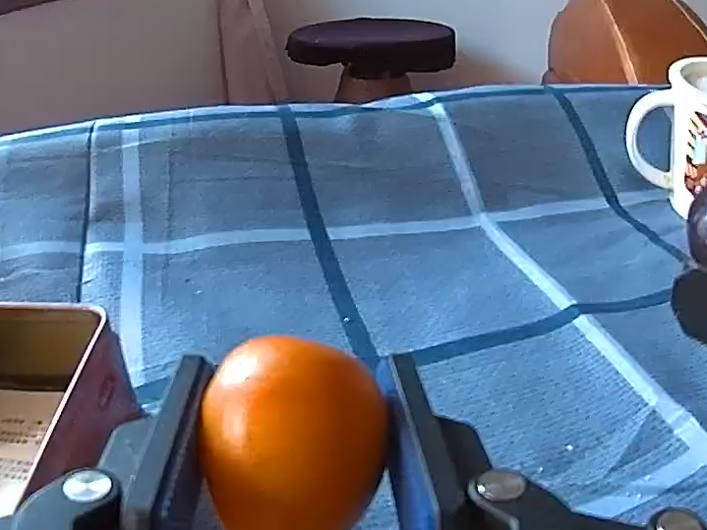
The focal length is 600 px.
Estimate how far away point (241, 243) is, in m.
0.331
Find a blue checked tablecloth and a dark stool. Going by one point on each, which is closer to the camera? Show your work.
Blue checked tablecloth: pixel (313, 216), depth ~ 35.2 cm
Dark stool: pixel (372, 49), depth ~ 195.2 cm
Compare the depths: 35.2 < 195.2
Closer: blue checked tablecloth
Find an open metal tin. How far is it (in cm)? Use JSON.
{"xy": [57, 324], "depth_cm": 22.7}
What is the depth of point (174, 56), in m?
2.094
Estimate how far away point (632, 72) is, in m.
1.092
